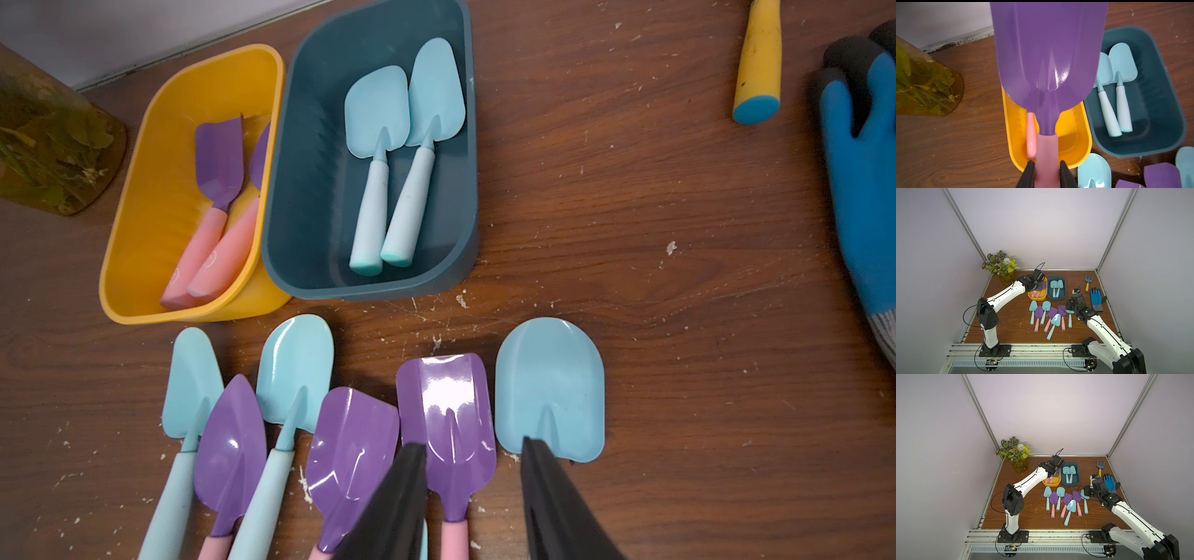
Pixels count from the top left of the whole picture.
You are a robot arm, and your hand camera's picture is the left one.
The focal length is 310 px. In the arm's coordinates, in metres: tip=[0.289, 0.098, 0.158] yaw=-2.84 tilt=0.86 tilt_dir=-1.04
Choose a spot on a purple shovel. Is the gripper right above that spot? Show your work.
Purple shovel: at (447, 403)
Going straight down, the gripper lands at: (515, 434)
Gap right in the picture ≈ -0.048 m
Gap up in the picture ≈ 0.018 m
Picture right, in the arm's axes = (cos(yaw), sin(yaw)) = (cos(-2.84), sin(-2.84)) = (-0.955, -0.297)
Picture up, in the arm's axes = (-sin(yaw), cos(yaw)) = (0.297, -0.955)
Move = gap right × picture right + gap up × picture up = -0.048 × (-0.955, -0.297) + 0.018 × (0.297, -0.955) = (0.051, -0.003) m
Goal = tip + move = (0.289, 0.098) + (0.051, -0.003) = (0.340, 0.095) m
Length of the move = √(0.051² + (-0.003)²) = 0.051 m
Lined up (within 0.02 m)? 0.051 ≥ 0.02, so no
